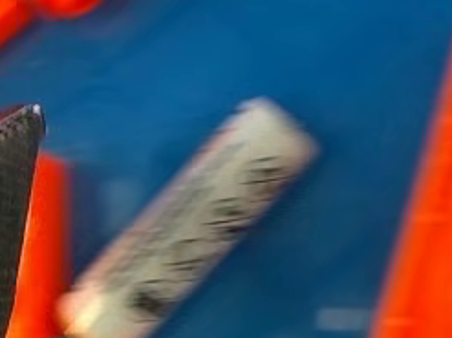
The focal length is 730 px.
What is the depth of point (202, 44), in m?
0.14
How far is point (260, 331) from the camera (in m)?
0.12
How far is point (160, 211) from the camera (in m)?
0.13
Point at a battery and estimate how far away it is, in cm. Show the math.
Pixel: (258, 148)
Edge pixels: (152, 202), (216, 261)
Size in pixels = √((216 - 152)² + (261 - 202)²) = 87 px
Physical size ≈ 1.5 cm
Distance = focal length × physical size / size in pixels = 730 × 1.5 / 87 = 12.6 cm
